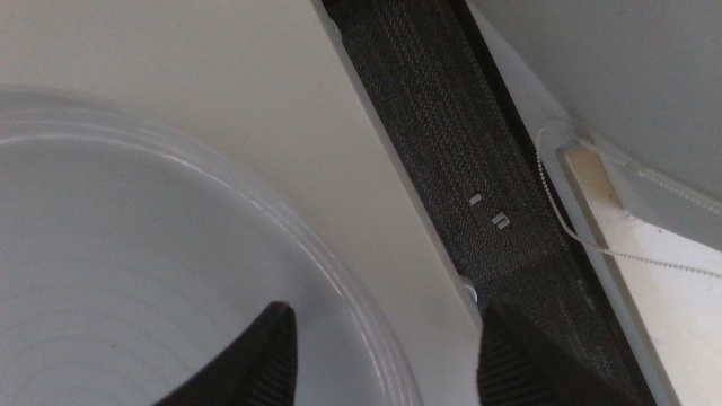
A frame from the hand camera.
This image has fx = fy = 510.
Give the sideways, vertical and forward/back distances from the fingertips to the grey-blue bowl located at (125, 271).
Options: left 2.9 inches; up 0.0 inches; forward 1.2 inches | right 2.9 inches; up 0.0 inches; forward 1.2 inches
left 2.9 inches; up 0.0 inches; forward 1.2 inches
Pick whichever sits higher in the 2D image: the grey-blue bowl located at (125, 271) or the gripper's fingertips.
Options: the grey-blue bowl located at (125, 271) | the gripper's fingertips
the grey-blue bowl located at (125, 271)
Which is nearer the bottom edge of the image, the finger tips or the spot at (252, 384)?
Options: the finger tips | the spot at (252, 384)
the spot at (252, 384)
